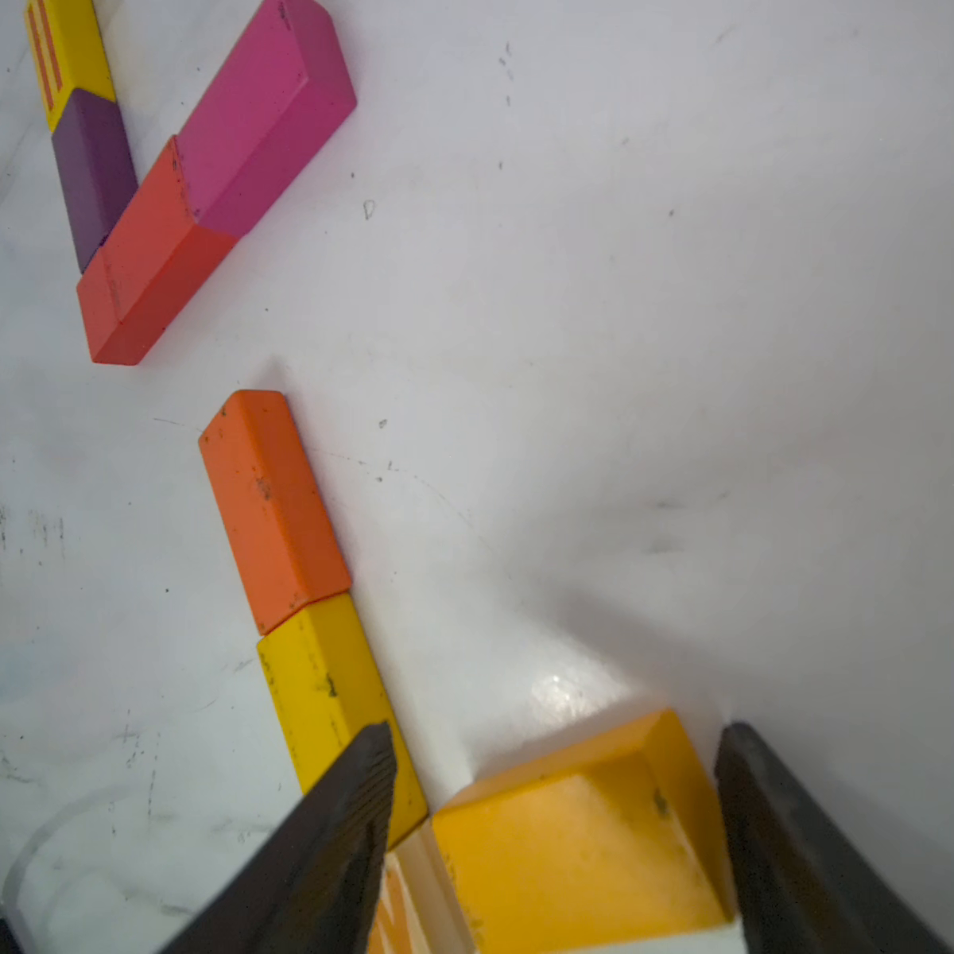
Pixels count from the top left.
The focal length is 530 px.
Compute the up-down displacement of the amber block at [581, 835] from the gripper's pointing axis in the gripper's frame.
I'd say 12 millimeters down.
Exercise: find the lateral displacement from the fingertips to the amber block at [581, 835].
That's 5 millimeters right.
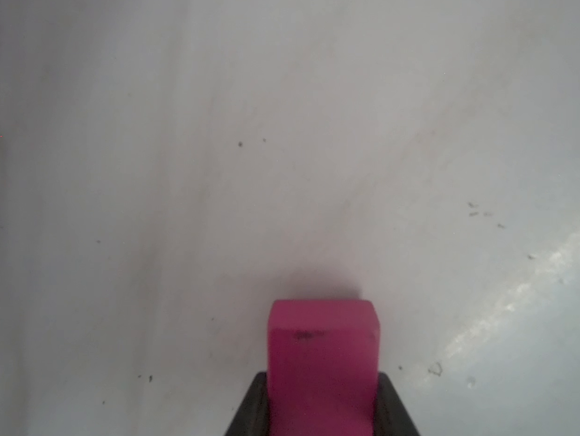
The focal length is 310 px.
Compute the up-down displacement of the magenta block at [321, 339] from the gripper's pointing axis in the gripper's frame.
I'd say 27 millimeters up.
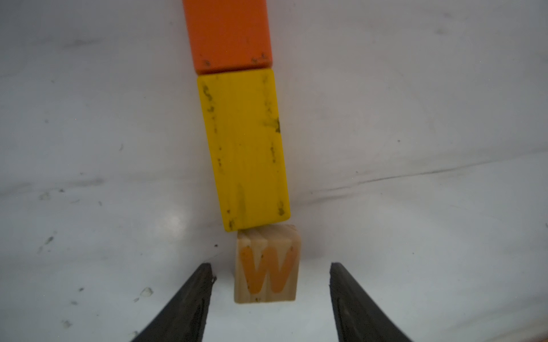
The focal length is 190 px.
Compute the up-down displacement of the orange block at [227, 35] from the gripper's pointing axis in the gripper's frame.
I'd say 96 millimeters up.
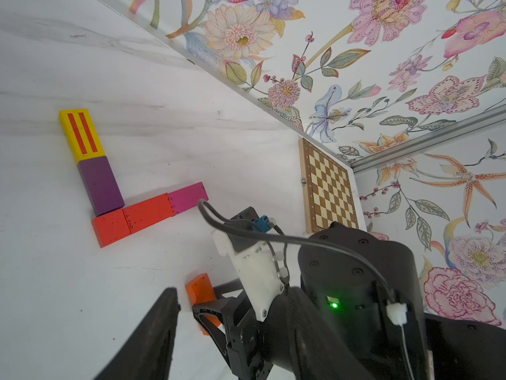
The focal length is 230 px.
Compute the up-down displacement of the yellow striped block at [81, 135] from the gripper's pointing axis in the gripper's frame.
I'd say 7 millimeters up.
